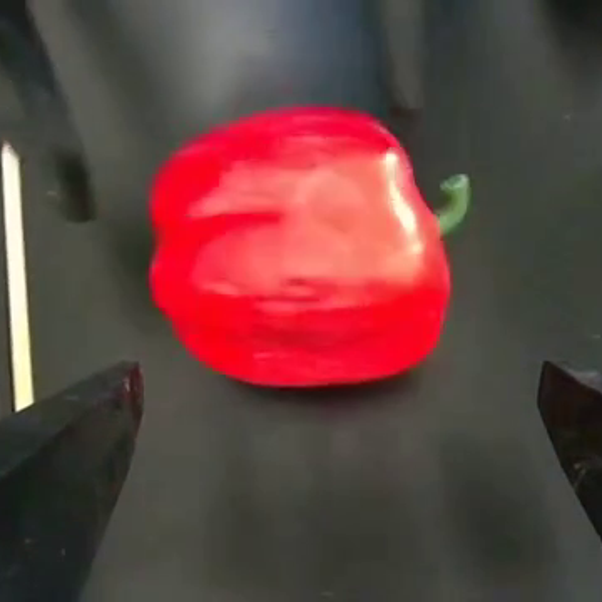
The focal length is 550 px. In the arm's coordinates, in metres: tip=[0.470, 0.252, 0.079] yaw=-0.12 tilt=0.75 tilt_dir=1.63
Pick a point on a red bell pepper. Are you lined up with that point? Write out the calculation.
Red bell pepper: at (300, 276)
Where the gripper would land if it went straight down: (375, 446)
Offset right in the picture ≈ -0.014 m
Offset up in the picture ≈ 0.033 m
Picture right, in the arm's axes = (cos(yaw), sin(yaw)) = (cos(-0.12), sin(-0.12)) = (0.993, -0.120)
Picture up, in the arm's axes = (-sin(yaw), cos(yaw)) = (0.120, 0.993)
Move = offset right · picture right + offset up · picture up = -0.014 · (0.993, -0.120) + 0.033 · (0.120, 0.993) = (-0.010, 0.034) m
Target = tip + move = (0.470, 0.252) + (-0.010, 0.034) = (0.460, 0.286) m
Length of the move = √((-0.010)² + 0.034²) = 0.035 m
Lined up (within 0.02 m)? 0.035 ≥ 0.02, so no
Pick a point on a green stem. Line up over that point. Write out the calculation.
Green stem: at (457, 184)
Where the gripper would land if it went straight down: (375, 446)
Offset right in the picture ≈ 0.035 m
Offset up in the picture ≈ 0.092 m
Picture right, in the arm's axes = (cos(yaw), sin(yaw)) = (cos(-0.12), sin(-0.12)) = (0.993, -0.120)
Picture up, in the arm's axes = (-sin(yaw), cos(yaw)) = (0.120, 0.993)
Move = offset right · picture right + offset up · picture up = 0.035 · (0.993, -0.120) + 0.092 · (0.120, 0.993) = (0.046, 0.087) m
Target = tip + move = (0.470, 0.252) + (0.046, 0.087) = (0.516, 0.339) m
Length of the move = √(0.046² + 0.087²) = 0.098 m
Already lined up (within 0.02 m)? 0.098 ≥ 0.02, so no
